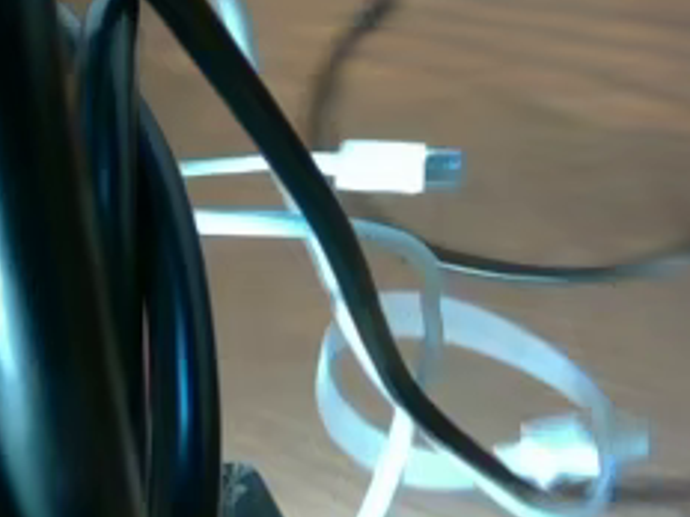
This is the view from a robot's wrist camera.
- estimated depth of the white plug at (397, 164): 43.9 cm
